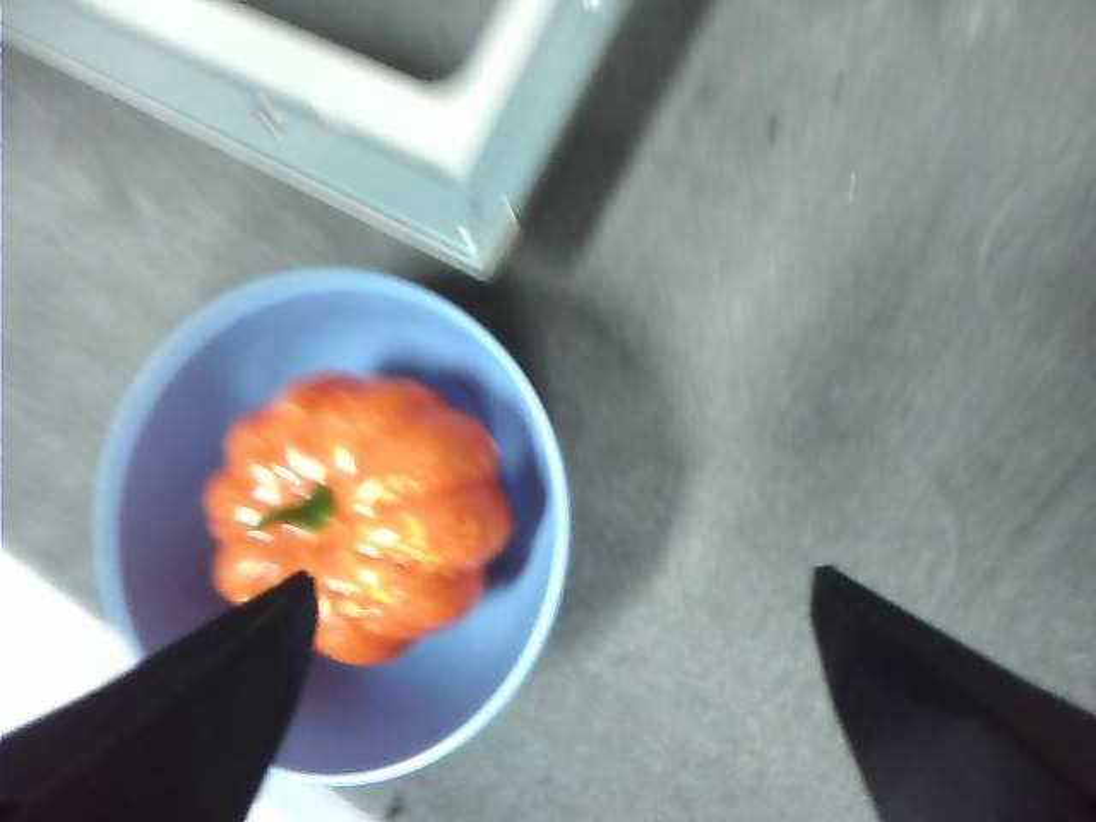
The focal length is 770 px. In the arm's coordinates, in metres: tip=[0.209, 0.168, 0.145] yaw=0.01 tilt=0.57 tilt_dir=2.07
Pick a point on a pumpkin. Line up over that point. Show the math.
Pumpkin: pixel (362, 516)
Where the gripper would land: (673, 552)
Error right in the image: about -0.071 m
Error up in the image: about 0.011 m
Image right, in the arm's axes = (cos(yaw), sin(yaw)) = (cos(0.01), sin(0.01)) = (1.000, 0.010)
Image up, in the arm's axes = (-sin(yaw), cos(yaw)) = (-0.010, 1.000)
Move = error right * image right + error up * image up = -0.071 * (1.000, 0.010) + 0.011 * (-0.010, 1.000) = (-0.071, 0.010) m
Target = tip + move = (0.209, 0.168) + (-0.071, 0.010) = (0.138, 0.178) m
Length of the move = sqrt((-0.071)^2 + 0.010^2) = 0.072 m
Lined up before moving (within 0.02 m)? 0.072 >= 0.02, so no
